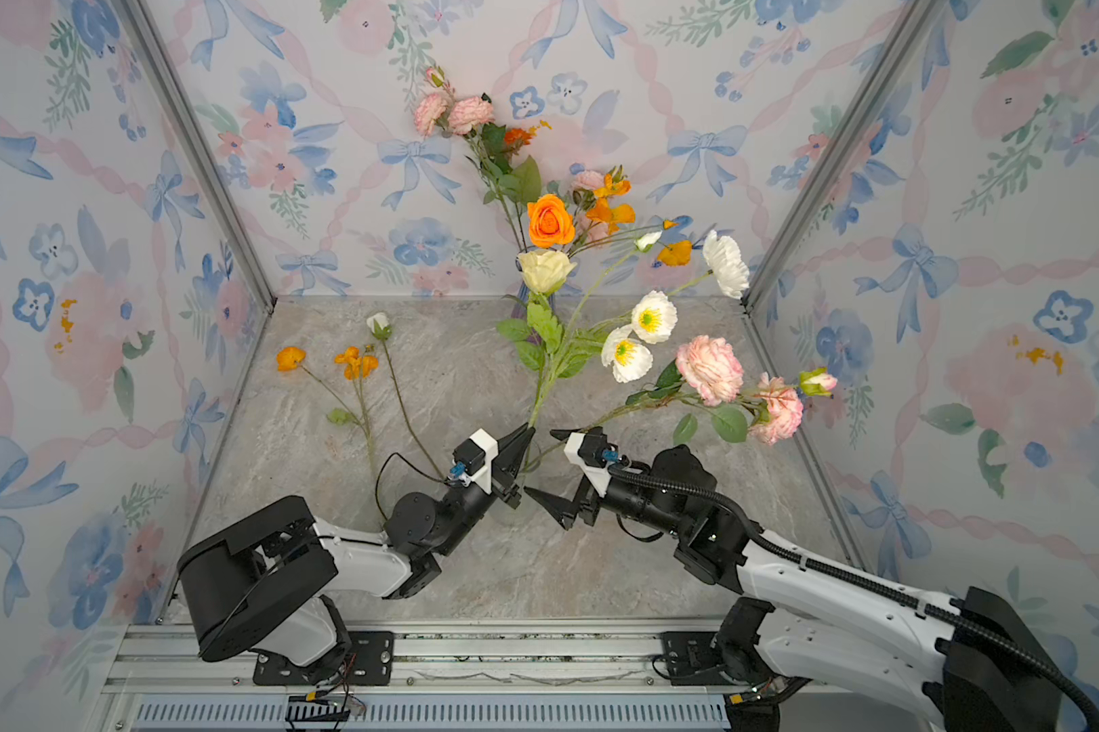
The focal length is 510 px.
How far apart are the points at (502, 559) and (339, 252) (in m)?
0.754
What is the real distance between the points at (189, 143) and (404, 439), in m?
0.673
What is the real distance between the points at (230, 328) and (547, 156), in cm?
77.0
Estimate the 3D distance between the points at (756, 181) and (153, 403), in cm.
117.5
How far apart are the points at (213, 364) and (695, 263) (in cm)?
110.1
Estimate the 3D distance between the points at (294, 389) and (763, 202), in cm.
106.8
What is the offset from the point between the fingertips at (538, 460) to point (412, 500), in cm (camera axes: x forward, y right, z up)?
-12.3, -16.6, -2.2
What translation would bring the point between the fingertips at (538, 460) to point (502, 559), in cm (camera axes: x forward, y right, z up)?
12.3, -4.8, -19.5
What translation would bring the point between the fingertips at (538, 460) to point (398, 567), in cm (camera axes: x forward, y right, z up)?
-11.9, -18.3, -10.5
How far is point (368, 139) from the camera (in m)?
0.963
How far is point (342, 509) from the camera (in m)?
0.905
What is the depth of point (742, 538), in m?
0.586
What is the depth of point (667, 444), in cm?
99.2
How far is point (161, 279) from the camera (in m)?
0.866
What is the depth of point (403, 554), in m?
0.611
